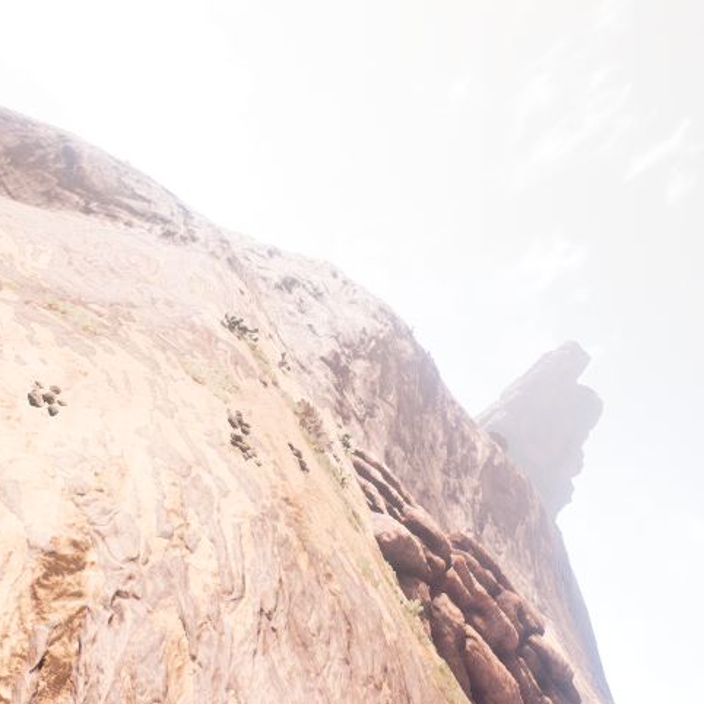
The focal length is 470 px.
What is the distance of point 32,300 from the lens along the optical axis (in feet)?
25.4

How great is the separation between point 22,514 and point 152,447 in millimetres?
2340

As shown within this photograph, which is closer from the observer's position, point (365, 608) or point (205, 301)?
point (365, 608)

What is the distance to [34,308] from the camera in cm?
726

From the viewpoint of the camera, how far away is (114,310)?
10524 millimetres

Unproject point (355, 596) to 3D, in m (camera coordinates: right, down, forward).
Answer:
(0.03, 4.27, 8.61)

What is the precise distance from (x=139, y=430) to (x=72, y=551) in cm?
232

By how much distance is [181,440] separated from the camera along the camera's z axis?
6.92 m

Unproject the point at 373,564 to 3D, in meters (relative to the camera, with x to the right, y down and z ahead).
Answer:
(0.45, 4.82, 11.16)

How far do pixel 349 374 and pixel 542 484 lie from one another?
5755cm

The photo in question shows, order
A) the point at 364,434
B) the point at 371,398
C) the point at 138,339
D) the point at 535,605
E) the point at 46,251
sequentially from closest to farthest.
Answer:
the point at 138,339 → the point at 46,251 → the point at 364,434 → the point at 371,398 → the point at 535,605

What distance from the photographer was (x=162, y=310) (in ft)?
41.8

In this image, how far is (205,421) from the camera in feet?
26.6

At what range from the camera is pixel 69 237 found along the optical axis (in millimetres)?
12879

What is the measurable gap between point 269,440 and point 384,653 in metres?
4.34

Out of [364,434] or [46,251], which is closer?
[46,251]

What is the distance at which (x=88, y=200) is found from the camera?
18.5 meters

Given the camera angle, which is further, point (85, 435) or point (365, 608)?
point (365, 608)

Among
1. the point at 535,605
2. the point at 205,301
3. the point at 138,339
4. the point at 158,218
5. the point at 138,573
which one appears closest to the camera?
the point at 138,573

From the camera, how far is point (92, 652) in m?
3.75

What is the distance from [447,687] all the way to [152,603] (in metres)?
9.87

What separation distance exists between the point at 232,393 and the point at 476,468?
44997mm

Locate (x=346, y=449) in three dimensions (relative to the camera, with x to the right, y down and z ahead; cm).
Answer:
(-28, 417, 2084)
